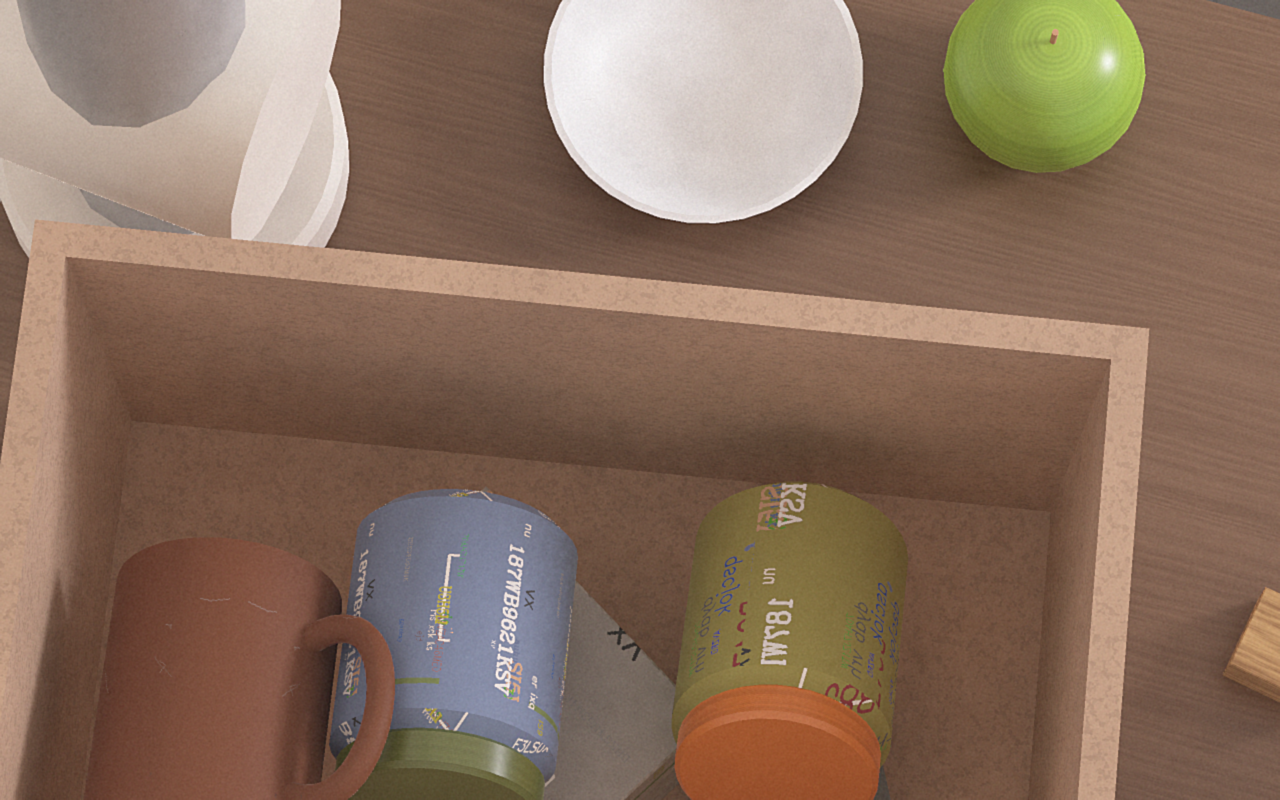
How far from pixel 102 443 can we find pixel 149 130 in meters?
0.13

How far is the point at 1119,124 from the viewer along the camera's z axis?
1.72 metres

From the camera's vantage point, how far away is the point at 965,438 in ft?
5.35

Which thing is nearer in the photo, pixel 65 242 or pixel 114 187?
pixel 65 242

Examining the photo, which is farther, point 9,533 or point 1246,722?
point 1246,722

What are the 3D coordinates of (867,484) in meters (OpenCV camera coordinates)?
(0.087, 0.032, 1.711)

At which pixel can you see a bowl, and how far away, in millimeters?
(703,99), 1765 millimeters

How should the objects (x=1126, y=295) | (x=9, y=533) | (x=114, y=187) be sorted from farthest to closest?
(x=1126, y=295) > (x=114, y=187) > (x=9, y=533)

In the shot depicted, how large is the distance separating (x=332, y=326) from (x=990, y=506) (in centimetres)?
29.4

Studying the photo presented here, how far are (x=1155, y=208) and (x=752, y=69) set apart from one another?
168 millimetres

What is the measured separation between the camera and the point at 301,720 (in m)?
1.54

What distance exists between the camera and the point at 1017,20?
1.71 m

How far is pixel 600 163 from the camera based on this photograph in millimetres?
1742

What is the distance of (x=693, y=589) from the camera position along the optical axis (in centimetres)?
161.1

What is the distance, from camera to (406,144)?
1.76 m

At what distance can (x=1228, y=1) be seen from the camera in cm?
247.2

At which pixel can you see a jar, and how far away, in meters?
(461, 645), 1.538 meters

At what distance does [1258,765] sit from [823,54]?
0.32 meters

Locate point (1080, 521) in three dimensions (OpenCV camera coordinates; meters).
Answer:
(0.155, 0.043, 1.576)
